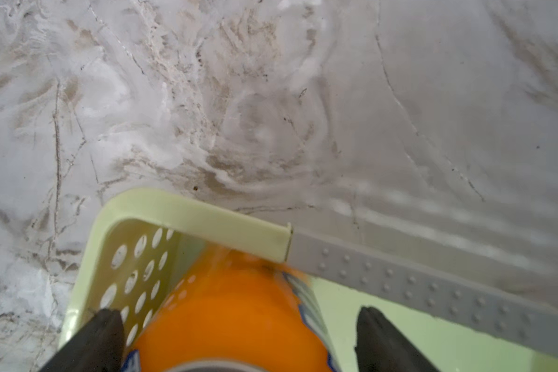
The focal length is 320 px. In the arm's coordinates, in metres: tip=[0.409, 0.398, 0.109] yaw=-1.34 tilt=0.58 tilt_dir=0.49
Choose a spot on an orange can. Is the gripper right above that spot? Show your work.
Orange can: pixel (229, 360)
Where the gripper would land: (242, 325)
Gap right in the picture: about 0.002 m
Gap up in the picture: about 0.004 m
Picture right, in the arm's axes = (cos(yaw), sin(yaw)) = (cos(-1.34), sin(-1.34)) = (0.229, -0.973)
Picture up, in the arm's axes = (-sin(yaw), cos(yaw)) = (0.973, 0.229)
Move = gap right * picture right + gap up * picture up = 0.002 * (0.229, -0.973) + 0.004 * (0.973, 0.229) = (0.004, -0.001) m
Goal = tip + move = (0.409, 0.398) + (0.004, -0.001) = (0.413, 0.397) m
Length of the move = sqrt(0.004^2 + (-0.001)^2) = 0.004 m
Lined up (within 0.02 m)? 0.004 < 0.02, so yes
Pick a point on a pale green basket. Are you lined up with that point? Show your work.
Pale green basket: pixel (123, 270)
Where the gripper would land: (242, 325)
Gap right in the picture: about -0.051 m
Gap up in the picture: about 0.007 m
Picture right, in the arm's axes = (cos(yaw), sin(yaw)) = (cos(-1.34), sin(-1.34)) = (0.229, -0.973)
Picture up, in the arm's axes = (-sin(yaw), cos(yaw)) = (0.973, 0.229)
Move = gap right * picture right + gap up * picture up = -0.051 * (0.229, -0.973) + 0.007 * (0.973, 0.229) = (-0.005, 0.051) m
Goal = tip + move = (0.409, 0.398) + (-0.005, 0.051) = (0.404, 0.449) m
Length of the move = sqrt((-0.005)^2 + 0.051^2) = 0.051 m
Lined up (within 0.02 m)? 0.051 >= 0.02, so no
